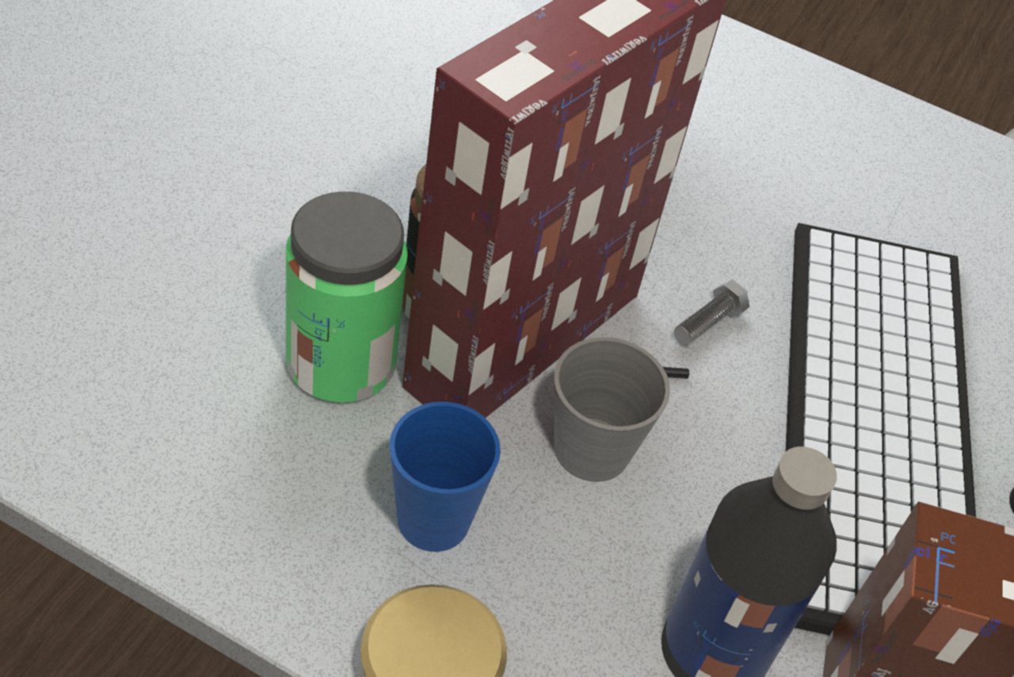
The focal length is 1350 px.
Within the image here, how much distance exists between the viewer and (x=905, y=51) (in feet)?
9.328

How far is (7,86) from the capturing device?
108.3 cm

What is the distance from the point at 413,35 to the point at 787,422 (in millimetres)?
487

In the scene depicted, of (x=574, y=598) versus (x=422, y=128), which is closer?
(x=574, y=598)

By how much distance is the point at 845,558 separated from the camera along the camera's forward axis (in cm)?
87.6

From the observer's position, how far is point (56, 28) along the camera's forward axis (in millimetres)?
1135

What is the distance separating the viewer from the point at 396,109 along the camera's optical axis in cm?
112.3

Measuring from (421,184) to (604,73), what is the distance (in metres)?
0.186

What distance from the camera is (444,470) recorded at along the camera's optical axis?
87.2 cm

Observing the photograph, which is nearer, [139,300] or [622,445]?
[622,445]

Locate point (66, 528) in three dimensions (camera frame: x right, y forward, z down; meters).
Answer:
(-0.273, 0.839, 0.118)

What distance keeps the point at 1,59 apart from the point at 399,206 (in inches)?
13.96

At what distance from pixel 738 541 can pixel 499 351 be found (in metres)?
0.227

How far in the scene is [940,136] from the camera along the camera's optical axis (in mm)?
1190

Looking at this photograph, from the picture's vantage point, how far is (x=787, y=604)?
0.731 m

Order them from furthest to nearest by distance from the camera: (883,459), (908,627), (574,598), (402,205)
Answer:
(402,205) → (883,459) → (574,598) → (908,627)

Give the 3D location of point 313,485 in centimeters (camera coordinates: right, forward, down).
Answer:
(-12.6, 88.1, 9.6)
